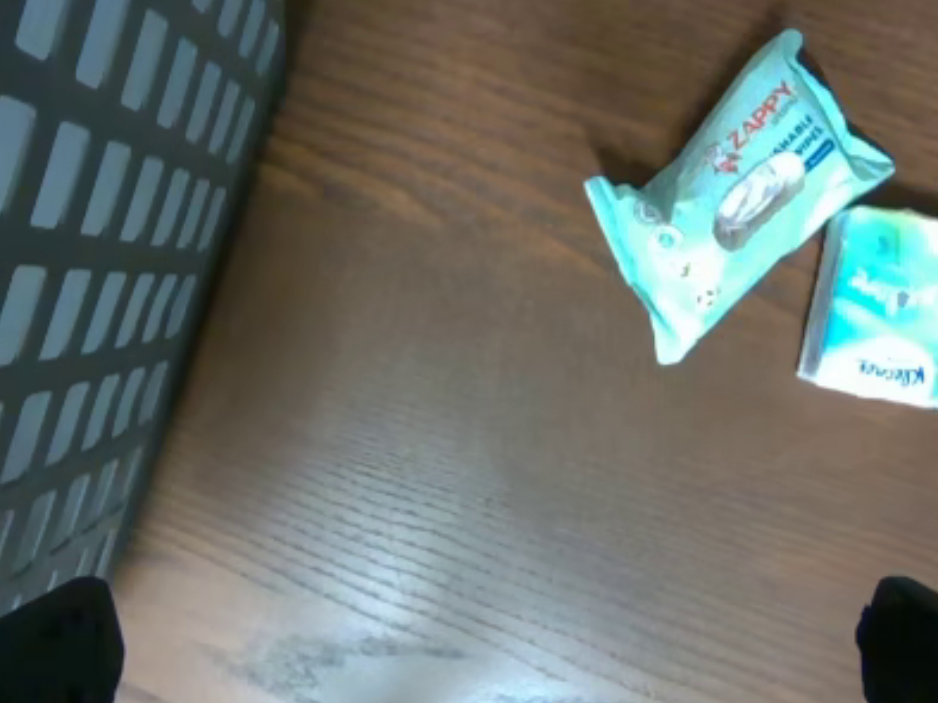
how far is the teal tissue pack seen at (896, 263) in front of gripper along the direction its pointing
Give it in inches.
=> 8.5
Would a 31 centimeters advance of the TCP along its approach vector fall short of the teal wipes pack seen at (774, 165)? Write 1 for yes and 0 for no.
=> 0
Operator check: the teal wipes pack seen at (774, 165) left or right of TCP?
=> right
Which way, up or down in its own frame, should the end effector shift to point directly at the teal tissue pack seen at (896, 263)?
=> down
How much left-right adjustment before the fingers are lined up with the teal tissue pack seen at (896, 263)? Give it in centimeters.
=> 16.3 right
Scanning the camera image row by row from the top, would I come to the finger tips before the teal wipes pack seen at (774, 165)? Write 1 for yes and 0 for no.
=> 0
